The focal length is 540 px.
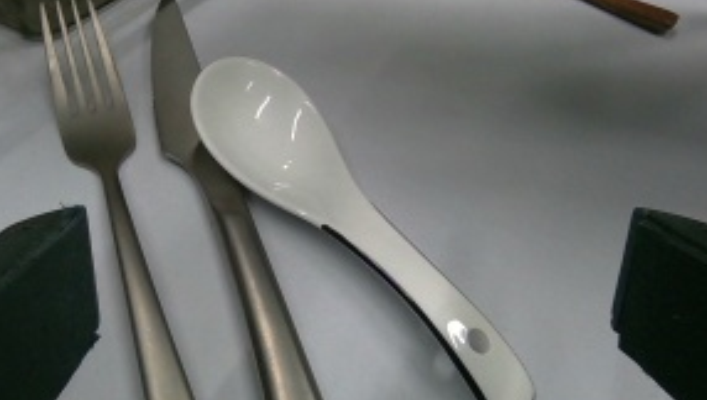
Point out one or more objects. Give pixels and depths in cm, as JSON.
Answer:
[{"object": "white spoon", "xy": [278, 141], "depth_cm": 16.8}, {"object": "fork", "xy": [90, 117], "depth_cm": 17.5}, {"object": "knife", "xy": [176, 80], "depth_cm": 19.2}]

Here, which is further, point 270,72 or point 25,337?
point 270,72

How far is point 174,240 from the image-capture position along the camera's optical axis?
155 mm

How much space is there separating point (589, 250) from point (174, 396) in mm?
135

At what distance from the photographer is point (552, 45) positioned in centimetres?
25.9

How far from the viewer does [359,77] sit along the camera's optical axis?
21.9 cm

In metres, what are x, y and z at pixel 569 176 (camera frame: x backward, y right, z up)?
(-0.202, 0.078, 0.009)

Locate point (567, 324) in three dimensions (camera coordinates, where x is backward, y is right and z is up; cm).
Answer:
(-16.1, 6.1, -3.6)

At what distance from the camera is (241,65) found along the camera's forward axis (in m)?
0.18

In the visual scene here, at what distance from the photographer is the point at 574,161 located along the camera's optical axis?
208 mm

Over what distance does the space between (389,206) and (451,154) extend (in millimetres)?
37

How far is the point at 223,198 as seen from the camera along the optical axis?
161 mm

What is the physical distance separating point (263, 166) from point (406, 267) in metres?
0.05

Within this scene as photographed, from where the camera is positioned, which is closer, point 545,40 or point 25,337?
point 25,337

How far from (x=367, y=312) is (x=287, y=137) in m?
0.06

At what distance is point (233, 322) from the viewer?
14.2cm

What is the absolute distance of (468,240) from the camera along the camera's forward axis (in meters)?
0.17

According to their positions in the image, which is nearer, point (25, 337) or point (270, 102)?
point (25, 337)
